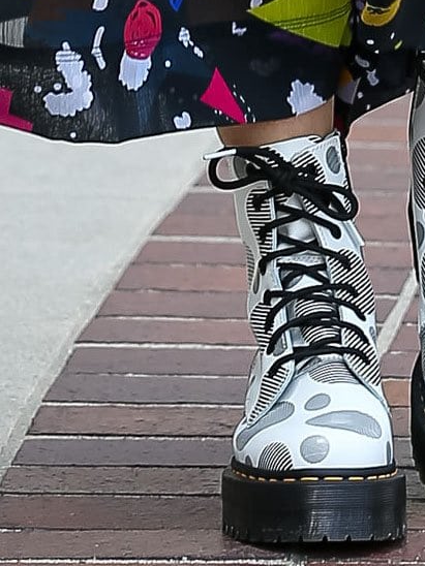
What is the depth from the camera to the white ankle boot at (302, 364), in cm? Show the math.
Edges: (297, 137), (315, 544)
Physical size parallel to the image plane ≈ 25.3 cm
Size in pixels = √((315 - 297)² + (544 - 137)²) = 407 px
Focal length ≈ 5190 px
Depth = focal length × physical size / size in pixels = 5190 × 25.3 / 407 = 322.6 cm
